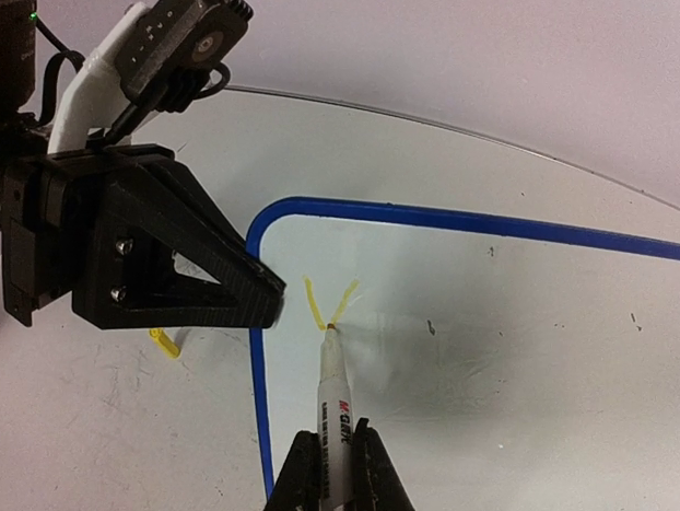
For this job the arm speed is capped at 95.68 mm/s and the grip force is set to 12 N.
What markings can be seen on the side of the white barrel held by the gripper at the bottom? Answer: It has red and black printed lettering.
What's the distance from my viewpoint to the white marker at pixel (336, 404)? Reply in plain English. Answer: Looks like 3.9 inches.
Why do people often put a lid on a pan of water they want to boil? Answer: A lid traps heat, so the water boils sooner.
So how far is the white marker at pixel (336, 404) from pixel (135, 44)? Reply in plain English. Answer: Somewhere around 5.4 inches.
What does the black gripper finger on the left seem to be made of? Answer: It seems to be made of black plastic.
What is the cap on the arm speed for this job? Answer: 95.68 mm/s
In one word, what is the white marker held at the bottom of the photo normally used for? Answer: Writing
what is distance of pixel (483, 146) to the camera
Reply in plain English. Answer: Somewhere near 19.0 inches.
